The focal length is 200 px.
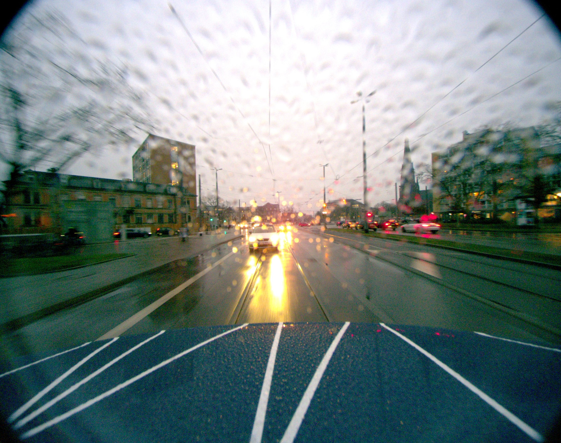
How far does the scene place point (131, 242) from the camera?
792 inches

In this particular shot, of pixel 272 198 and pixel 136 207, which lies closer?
pixel 272 198

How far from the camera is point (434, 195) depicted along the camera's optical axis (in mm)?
64477

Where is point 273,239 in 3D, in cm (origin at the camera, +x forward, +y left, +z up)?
(1107, 43, -89)

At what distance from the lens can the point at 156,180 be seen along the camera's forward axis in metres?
78.8

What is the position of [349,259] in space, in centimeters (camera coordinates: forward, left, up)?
(840, -291, -150)

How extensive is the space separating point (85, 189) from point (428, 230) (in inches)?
2580

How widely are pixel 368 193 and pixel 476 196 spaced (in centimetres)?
4363

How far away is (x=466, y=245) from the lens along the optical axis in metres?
10.4

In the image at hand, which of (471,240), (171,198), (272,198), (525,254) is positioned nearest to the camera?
(525,254)

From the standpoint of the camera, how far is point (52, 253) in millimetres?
11697

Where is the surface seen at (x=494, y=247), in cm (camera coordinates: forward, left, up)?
(1064, -1151, -127)

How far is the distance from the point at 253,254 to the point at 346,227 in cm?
2646

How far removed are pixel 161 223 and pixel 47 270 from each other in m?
54.7

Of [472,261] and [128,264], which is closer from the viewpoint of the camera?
[472,261]

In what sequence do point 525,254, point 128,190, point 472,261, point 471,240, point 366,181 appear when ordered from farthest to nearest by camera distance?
point 128,190, point 366,181, point 471,240, point 525,254, point 472,261

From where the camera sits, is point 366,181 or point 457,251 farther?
point 366,181

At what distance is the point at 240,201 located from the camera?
70.4 m

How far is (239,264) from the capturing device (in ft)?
26.5

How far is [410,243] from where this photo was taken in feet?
39.7

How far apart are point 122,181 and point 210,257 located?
182 ft

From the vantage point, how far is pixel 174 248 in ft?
46.1

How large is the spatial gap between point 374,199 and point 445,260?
45545mm
